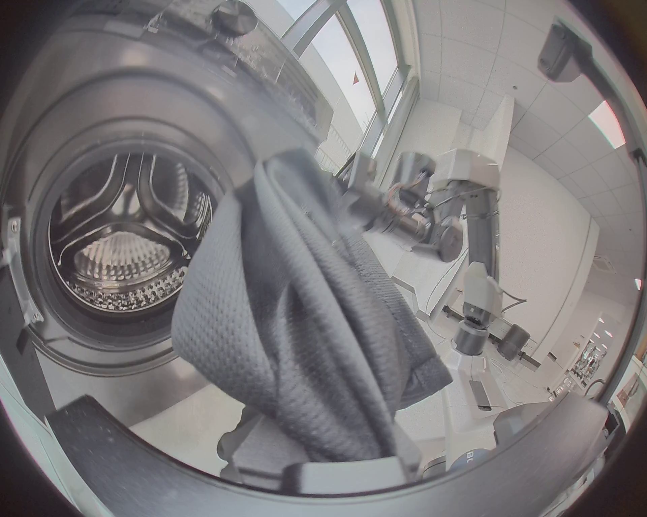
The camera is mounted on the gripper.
Q: Guess how far point x=405, y=130 is from the lens. Give it in m.
A: 1.97 metres.
Q: Measured from the camera, is point x=433, y=134 farther than point x=170, y=232?
A: Yes.
Q: distance from camera to point x=374, y=129 in m?
A: 1.76 metres.
Q: Which of point x=416, y=286 or point x=372, y=125 is the shorter distance from the camera?
A: Point x=372, y=125.
Q: Estimate the camera's range to point x=189, y=147. Give it in m.
A: 0.16 metres.
